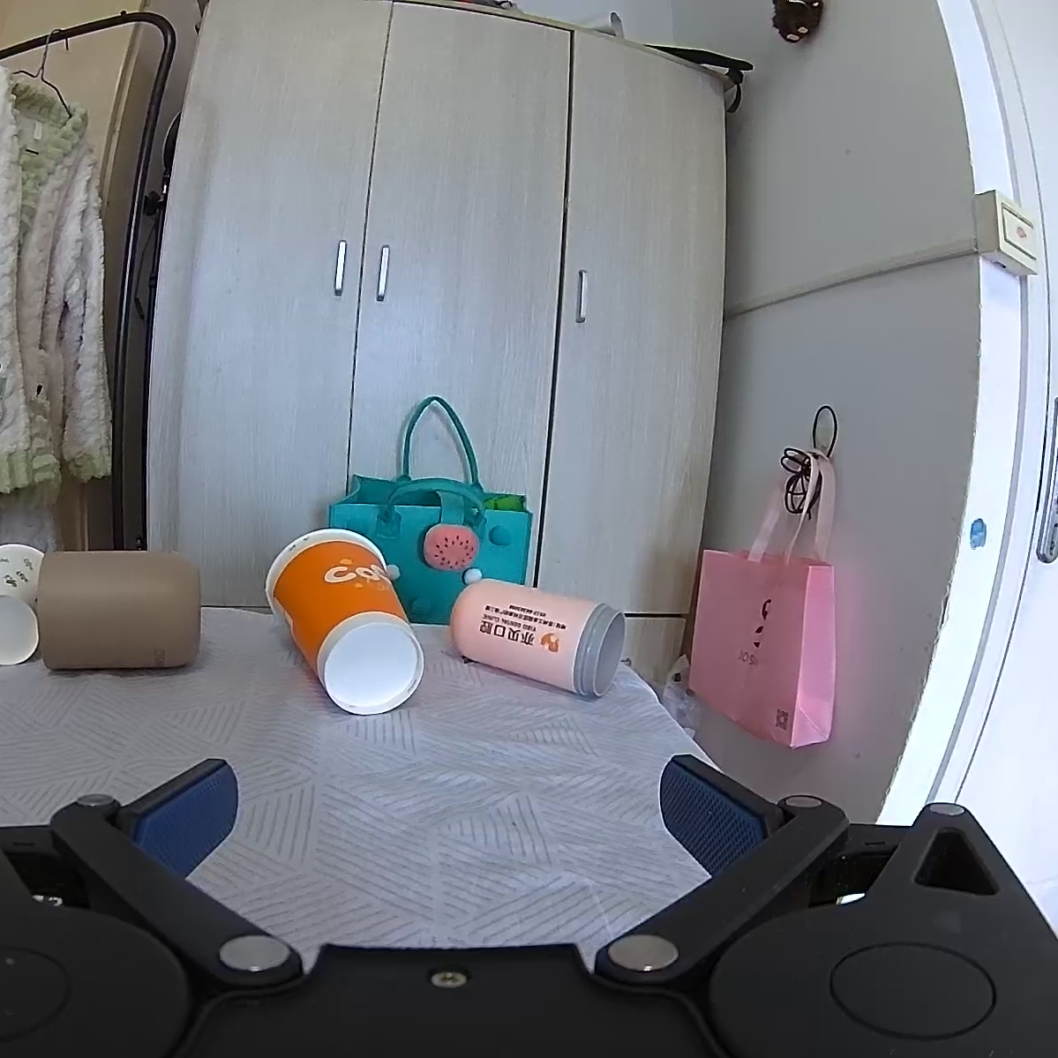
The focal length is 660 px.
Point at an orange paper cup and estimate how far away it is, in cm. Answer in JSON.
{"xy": [347, 632], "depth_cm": 35.2}
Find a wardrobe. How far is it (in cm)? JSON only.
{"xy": [439, 310], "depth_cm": 102.3}
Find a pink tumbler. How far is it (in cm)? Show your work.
Location: (536, 636)
Endpoints: (450, 616), (620, 656)
Size in the image = √((620 − 450)² + (656 − 616)²) = 175 px
Actual size ≈ 11.9 cm
Distance from the camera = focal length × actual size / size in the image = 660 × 11.9 / 175 = 44.9 cm
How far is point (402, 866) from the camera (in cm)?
24.4
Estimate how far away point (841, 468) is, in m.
0.819
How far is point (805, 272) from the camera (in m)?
0.871
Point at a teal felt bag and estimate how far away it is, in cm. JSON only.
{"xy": [431, 539], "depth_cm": 91.6}
